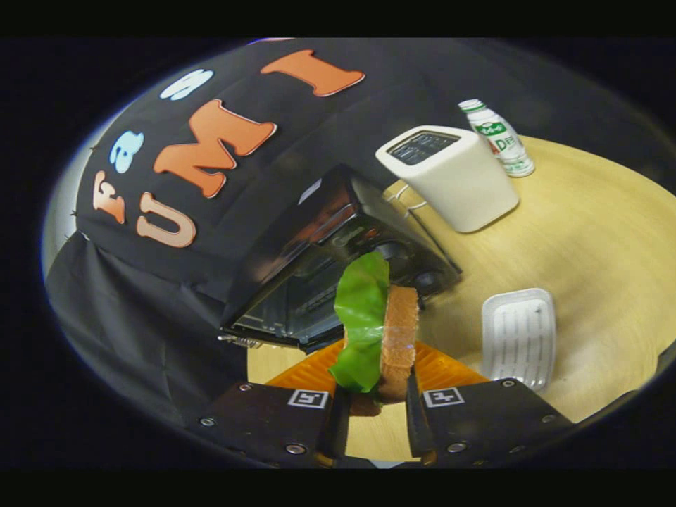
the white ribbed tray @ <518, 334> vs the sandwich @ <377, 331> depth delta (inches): 2.5
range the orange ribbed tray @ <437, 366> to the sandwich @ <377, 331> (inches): 1.4
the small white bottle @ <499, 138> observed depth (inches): 9.5
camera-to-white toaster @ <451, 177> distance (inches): 8.9
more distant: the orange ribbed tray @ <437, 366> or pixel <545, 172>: pixel <545, 172>
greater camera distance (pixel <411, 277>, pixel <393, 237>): pixel <411, 277>
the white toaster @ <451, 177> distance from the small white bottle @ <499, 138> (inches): 5.9
